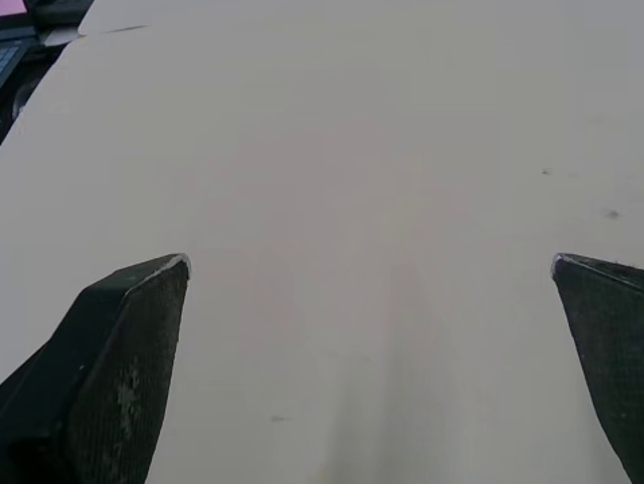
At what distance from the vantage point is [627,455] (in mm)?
78

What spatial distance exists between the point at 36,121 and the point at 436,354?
0.290m

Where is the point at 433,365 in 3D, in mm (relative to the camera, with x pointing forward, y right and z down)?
(174, 36, 40)

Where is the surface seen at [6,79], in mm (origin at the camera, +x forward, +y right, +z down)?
(605, -366, -188)

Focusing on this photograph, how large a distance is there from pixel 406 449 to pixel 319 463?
0.088 ft

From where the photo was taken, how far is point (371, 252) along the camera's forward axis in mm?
206

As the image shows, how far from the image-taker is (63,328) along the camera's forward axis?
0.068m

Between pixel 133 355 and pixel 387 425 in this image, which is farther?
pixel 387 425

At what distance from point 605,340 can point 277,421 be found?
0.115 meters

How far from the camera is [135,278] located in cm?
8.1

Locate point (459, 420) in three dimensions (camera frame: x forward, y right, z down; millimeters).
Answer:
(161, 41, 54)

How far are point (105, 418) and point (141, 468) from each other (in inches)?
0.63

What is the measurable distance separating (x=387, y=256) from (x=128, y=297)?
139mm

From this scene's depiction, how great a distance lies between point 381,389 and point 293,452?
34 millimetres

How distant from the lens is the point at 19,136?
326 mm

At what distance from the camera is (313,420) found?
0.566 ft

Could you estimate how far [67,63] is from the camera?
37.3 cm

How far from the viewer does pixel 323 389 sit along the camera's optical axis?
0.178 meters

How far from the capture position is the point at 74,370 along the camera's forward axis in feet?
0.202
